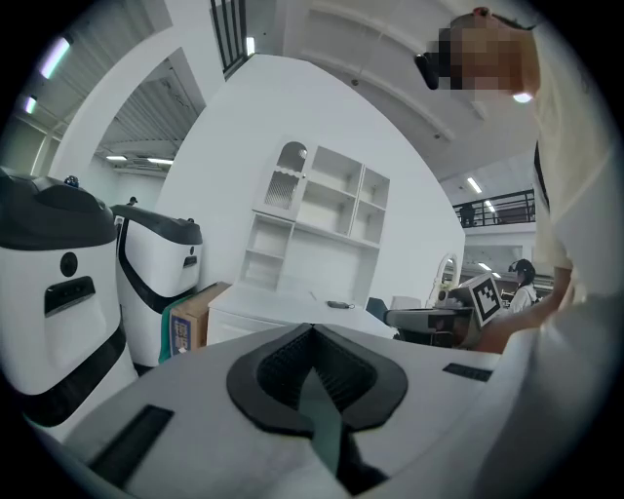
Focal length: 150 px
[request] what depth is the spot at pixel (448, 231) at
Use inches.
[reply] 66.1 inches.
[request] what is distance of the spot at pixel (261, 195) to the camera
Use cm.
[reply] 92.3 centimetres.
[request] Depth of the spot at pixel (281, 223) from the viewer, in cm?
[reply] 108.8 centimetres.
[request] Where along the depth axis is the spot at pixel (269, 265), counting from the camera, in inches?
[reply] 46.7 inches.
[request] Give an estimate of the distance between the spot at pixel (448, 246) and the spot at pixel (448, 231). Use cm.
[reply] 21.4 centimetres.
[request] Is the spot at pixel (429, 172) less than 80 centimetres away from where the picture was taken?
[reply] No.
